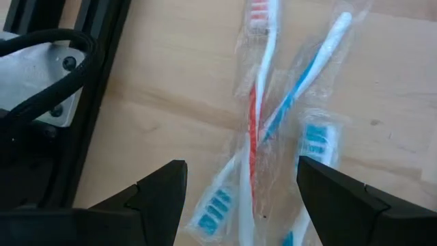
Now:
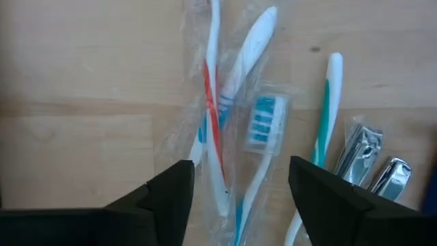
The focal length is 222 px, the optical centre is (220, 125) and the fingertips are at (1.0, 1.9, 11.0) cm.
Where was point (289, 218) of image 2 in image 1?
out of view
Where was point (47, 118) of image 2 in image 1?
[154, 111]
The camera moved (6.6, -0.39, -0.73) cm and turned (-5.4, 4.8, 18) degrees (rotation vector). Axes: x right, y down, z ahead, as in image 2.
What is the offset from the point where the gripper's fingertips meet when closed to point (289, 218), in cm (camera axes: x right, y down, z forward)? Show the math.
Same point in image 1: out of view, so can't triangulate
Depth by eye ≈ 14.7 cm
Right of the camera = (x − centre x) × depth ÷ focal length = (289 − 220) × 14.7 ÷ 222 = 4.6 cm
Down from the camera = (y − centre y) × depth ÷ focal length = (218 − 125) × 14.7 ÷ 222 = 6.2 cm
Offset = (right, down, depth) − fingertips = (4.6, 6.2, 14.7) − (1.0, 1.9, 11.0) = (3.6, 4.3, 3.7) cm
Would closing now pinch that exact spot? no
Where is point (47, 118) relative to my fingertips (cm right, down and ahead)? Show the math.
Same point in image 1: (154, 111)
Lens distortion: small
Corrected for the turn = (154, 111) rotated by (5.4, -4.8, -18) degrees = (129, 114)
Parallax in x = 129 − 47 = 82 px
Pixels from centre = 129 − 220 = -91 px
Depth = (focal length × move right − pixels from centre × move ahead) ÷ parallax = (222 × 6.6 − (-91) × (-0.73)) ÷ 82 = (1465.2 − 66.43) ÷ 82 = 1398.77 ÷ 82 = 17.1 cm
Right of the camera ≈ -13.5 cm
Down from the camera ≈ -0.5 cm
Offset = (right, down, depth) − fingertips = (-13.5, -0.5, 17.1) − (1.0, 1.9, 11.0) = (-14.5, -2.4, 6.1) cm
Would closing now pinch that exact spot? no
